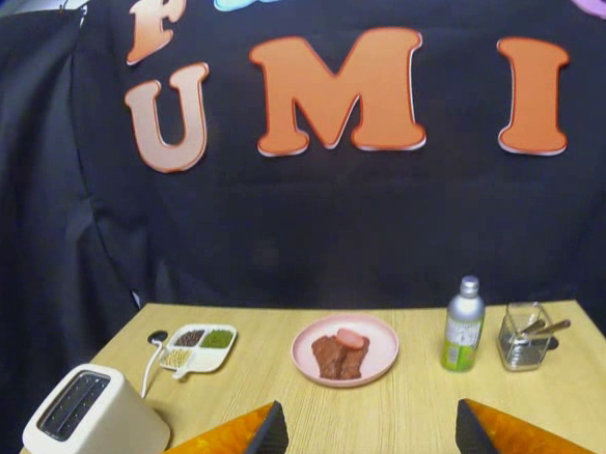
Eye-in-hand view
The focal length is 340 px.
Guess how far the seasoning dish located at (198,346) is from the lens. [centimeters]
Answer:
66.6 cm
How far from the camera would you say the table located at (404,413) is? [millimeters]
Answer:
435 mm
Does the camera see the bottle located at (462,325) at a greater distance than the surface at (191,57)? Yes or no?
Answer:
no
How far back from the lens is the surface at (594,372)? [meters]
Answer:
0.384 m
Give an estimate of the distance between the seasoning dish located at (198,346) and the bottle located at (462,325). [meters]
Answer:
0.530 m
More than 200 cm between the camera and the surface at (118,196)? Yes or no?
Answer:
no
